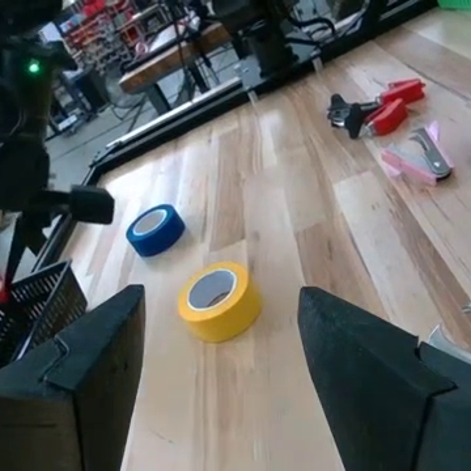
- For the blue tape roll at (155, 230) to reach the yellow tape roll at (219, 301), which vertical direction in the image does it need to move?
- Down
- Is the claw hovering to the right of the blue tape roll at (155, 230)?
- Yes
